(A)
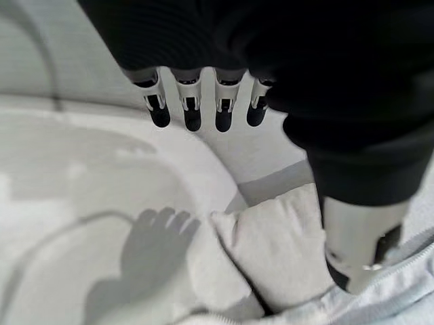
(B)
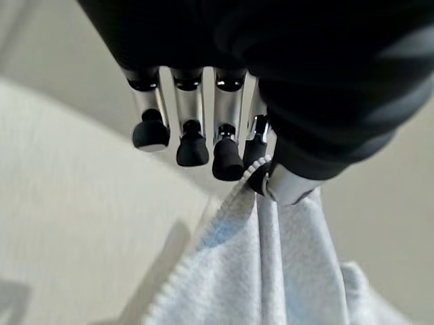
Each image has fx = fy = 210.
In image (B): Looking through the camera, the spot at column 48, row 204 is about 25.3 cm away.
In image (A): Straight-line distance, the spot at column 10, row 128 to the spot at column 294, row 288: 38.6 cm.
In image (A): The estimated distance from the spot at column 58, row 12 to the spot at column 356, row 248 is 28.0 cm.
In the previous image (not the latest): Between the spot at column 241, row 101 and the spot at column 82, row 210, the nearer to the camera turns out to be the spot at column 82, row 210.
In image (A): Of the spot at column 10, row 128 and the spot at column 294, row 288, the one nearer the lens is the spot at column 10, row 128.
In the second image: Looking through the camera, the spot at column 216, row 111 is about 15.1 cm away.
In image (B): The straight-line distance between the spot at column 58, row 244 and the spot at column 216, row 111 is 25.3 cm.
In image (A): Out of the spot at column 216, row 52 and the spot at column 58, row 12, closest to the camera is the spot at column 216, row 52.
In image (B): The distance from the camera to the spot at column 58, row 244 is 25.5 cm.
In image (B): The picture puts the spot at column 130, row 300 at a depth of 28.0 cm.
